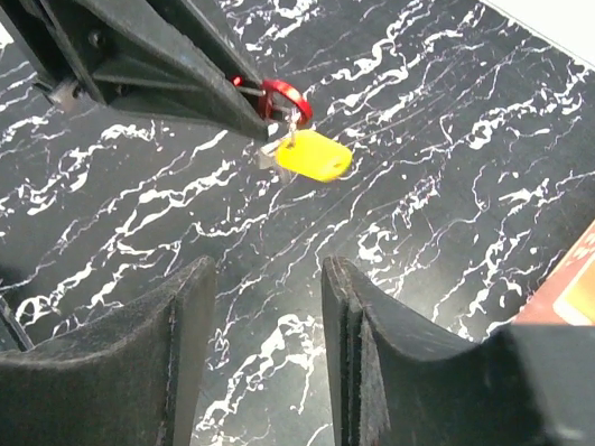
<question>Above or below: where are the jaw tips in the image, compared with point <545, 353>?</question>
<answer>In the image, the jaw tips are above point <545, 353>.</answer>
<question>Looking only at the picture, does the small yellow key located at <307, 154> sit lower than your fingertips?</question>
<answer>No.</answer>
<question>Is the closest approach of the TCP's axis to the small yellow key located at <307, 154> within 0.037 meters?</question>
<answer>yes</answer>
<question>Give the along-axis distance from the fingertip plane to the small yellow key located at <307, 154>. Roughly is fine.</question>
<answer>Around 6 centimeters to go.</answer>
